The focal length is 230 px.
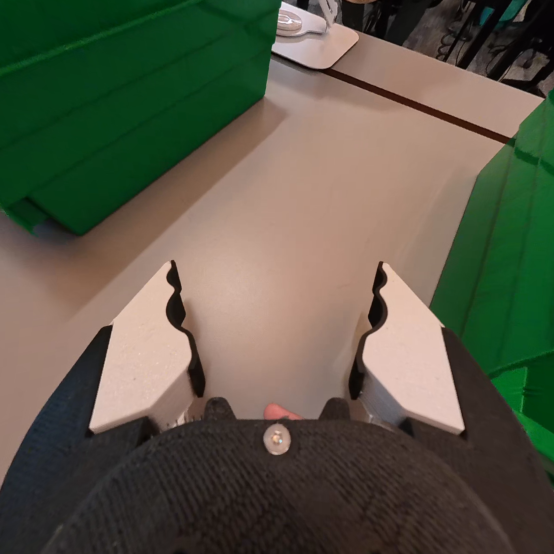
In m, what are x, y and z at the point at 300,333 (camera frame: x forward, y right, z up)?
(0.170, 0.017, -0.042)

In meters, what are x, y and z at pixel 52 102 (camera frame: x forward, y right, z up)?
(0.116, -0.112, 0.087)

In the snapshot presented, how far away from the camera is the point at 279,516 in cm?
4.0

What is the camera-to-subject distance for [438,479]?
44mm

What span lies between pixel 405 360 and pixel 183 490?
0.212 feet

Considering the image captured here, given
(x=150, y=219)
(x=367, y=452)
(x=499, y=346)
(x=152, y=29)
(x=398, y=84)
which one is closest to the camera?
(x=367, y=452)

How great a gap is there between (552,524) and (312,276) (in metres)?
0.158

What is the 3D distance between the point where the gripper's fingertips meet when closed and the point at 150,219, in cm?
12.1

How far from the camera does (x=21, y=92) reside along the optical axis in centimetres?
10.5

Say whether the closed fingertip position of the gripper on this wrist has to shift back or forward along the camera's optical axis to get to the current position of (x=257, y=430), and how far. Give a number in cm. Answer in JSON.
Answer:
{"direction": "back", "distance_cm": 10.2}

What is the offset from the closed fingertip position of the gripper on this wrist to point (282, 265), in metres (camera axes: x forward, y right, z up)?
(0.041, 0.004, -0.004)

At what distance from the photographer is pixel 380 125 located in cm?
29.5

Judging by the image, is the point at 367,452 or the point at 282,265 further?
the point at 282,265

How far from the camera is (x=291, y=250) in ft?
0.658

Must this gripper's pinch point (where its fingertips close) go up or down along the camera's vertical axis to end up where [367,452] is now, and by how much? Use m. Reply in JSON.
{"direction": "down", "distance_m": 0.050}

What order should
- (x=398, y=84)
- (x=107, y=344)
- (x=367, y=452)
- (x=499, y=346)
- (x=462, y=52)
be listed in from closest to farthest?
(x=367, y=452) < (x=107, y=344) < (x=499, y=346) < (x=398, y=84) < (x=462, y=52)

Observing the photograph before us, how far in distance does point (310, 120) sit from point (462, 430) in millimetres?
321

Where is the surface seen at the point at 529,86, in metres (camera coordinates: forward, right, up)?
(1.577, 1.712, 1.295)

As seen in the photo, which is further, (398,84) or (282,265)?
(398,84)

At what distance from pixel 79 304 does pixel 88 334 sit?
0.024 m

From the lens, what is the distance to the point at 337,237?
0.696ft

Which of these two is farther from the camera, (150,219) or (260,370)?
(150,219)

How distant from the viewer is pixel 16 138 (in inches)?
4.39

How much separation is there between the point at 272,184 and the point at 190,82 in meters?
0.102

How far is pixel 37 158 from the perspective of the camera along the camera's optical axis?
123 mm

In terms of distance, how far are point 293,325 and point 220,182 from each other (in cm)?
15.2

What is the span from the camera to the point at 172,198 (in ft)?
0.686
